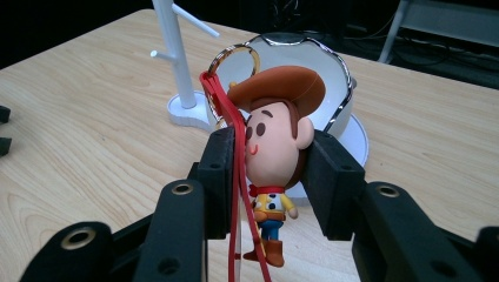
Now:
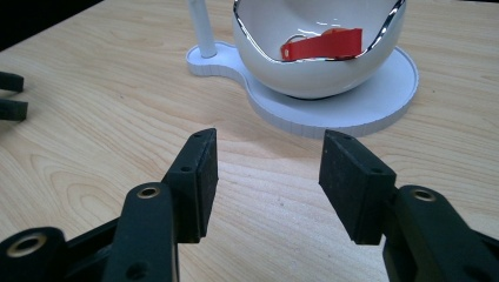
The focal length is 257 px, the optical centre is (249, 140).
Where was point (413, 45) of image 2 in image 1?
[372, 113]
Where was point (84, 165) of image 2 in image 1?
[59, 209]
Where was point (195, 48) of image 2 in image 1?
[176, 97]
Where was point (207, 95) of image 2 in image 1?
[183, 147]
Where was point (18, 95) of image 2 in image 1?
[3, 126]
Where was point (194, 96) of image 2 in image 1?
[171, 146]
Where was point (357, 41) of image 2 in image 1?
hidden
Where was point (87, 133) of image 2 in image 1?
[66, 175]
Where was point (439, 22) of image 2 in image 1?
[397, 92]
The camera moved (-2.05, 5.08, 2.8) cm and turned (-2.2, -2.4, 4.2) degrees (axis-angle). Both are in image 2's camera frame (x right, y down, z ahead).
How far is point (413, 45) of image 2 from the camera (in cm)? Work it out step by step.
Same point in image 1: (372, 113)
Lens distortion: small
Without the rotation = (372, 113) rotated by (2.2, 2.4, -4.2) degrees = (383, 93)
Disparity in y = 93 - 45 = 48 px
Pixels from centre = 93 - 140 = -47 px
Depth = (focal length * move down - pixels from centre * move ahead) / disparity = (257 * 5.08 - (-47) * 2.8) / 48 = (1305.56 - (-131.6)) / 48 = 1437.16 / 48 = 29.9 cm
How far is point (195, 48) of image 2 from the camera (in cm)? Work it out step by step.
Same point in image 1: (176, 97)
Lens distortion: small
Without the rotation = (176, 97) rotated by (2.2, 2.4, -4.2) degrees = (184, 92)
Disparity in y = 92 - 48 = 44 px
Pixels from centre = 92 - 140 = -48 px
Depth = (focal length * move down - pixels from centre * move ahead) / disparity = (257 * 5.08 - (-48) * 2.8) / 44 = (1305.56 - (-134.4)) / 44 = 1439.96 / 44 = 32.7 cm
